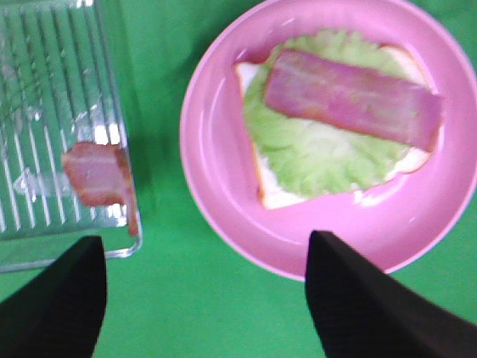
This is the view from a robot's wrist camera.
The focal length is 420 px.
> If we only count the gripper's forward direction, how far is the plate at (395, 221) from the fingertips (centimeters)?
17.4 centimeters
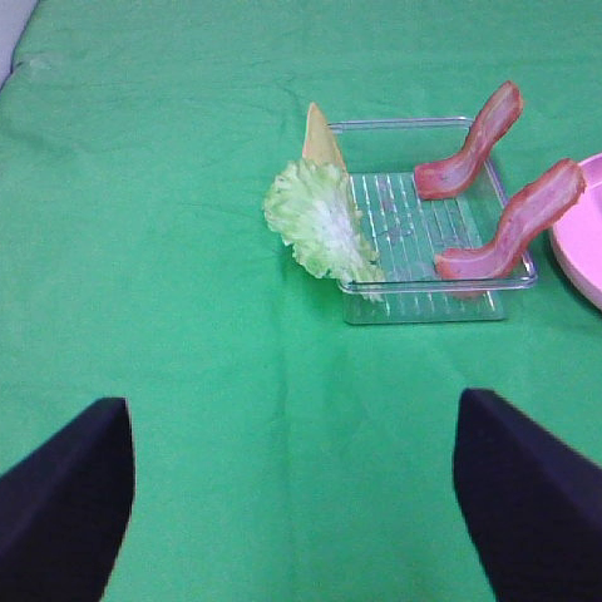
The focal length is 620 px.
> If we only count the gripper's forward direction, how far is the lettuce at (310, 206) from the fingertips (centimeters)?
32.8 centimeters
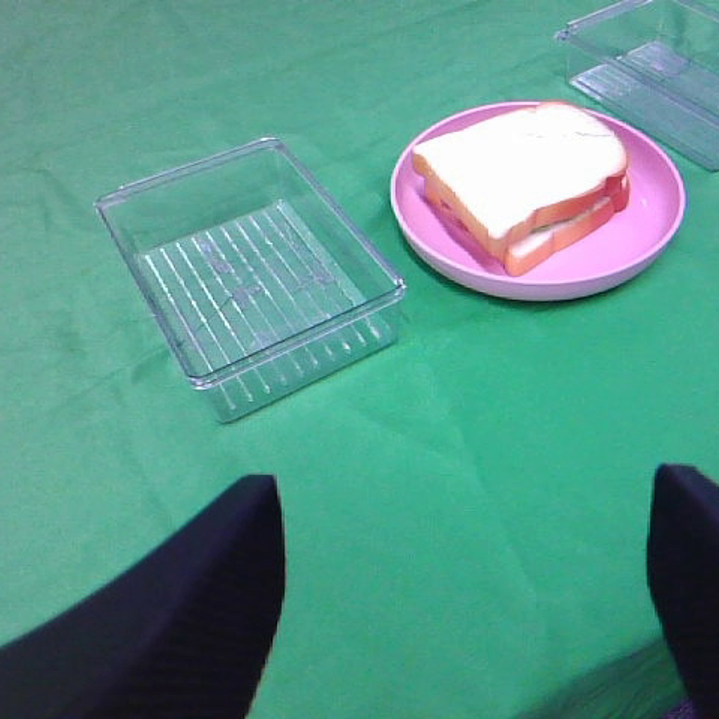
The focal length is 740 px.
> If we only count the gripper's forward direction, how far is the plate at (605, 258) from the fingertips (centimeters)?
40.1 centimeters
